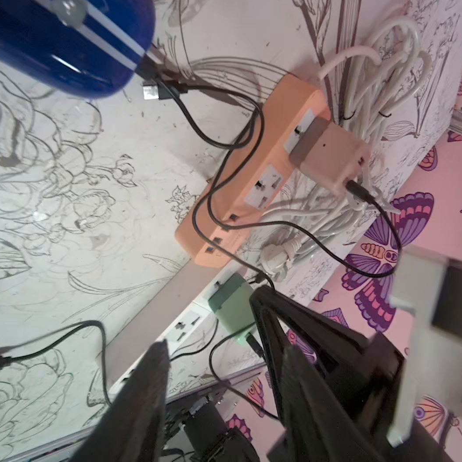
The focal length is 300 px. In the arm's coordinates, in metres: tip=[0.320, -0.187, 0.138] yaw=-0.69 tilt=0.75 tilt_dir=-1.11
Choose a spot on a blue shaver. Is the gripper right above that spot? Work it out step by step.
Blue shaver: pixel (57, 12)
Spot straight below the gripper: (82, 164)
Gap right in the image ~ 0.004 m
Gap up in the image ~ 0.076 m
Image right, in the arm's axes = (cos(yaw), sin(yaw)) = (cos(-0.69), sin(-0.69)) = (0.771, -0.637)
Image up, in the arm's axes = (-sin(yaw), cos(yaw)) = (0.637, 0.771)
Move = gap right * image right + gap up * image up = 0.004 * (0.771, -0.637) + 0.076 * (0.637, 0.771) = (0.051, 0.056) m
New position = tip + move = (0.320, -0.187) + (0.051, 0.056) = (0.371, -0.131) m
Distance to move = sqrt(0.051**2 + 0.056**2) = 0.076 m
Lined up (within 0.02 m)? 0.076 >= 0.02, so no
